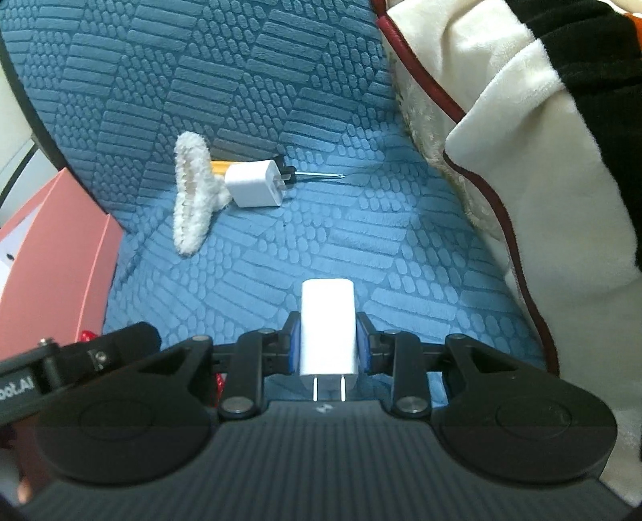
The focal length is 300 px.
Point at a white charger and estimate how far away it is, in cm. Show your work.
Pixel: (255, 183)
Edges: (226, 187), (283, 182)
Size in the image = √((283 - 226)² + (187 - 182)²) = 57 px
Real size ≈ 5.5 cm
Depth = focal length · real size / size in the image = 300 · 5.5 / 57 = 28.9 cm
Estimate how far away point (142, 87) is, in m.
0.199
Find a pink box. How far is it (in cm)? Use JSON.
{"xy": [79, 229], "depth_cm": 27.1}
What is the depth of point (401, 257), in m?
0.239
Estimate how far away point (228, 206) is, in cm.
30.7
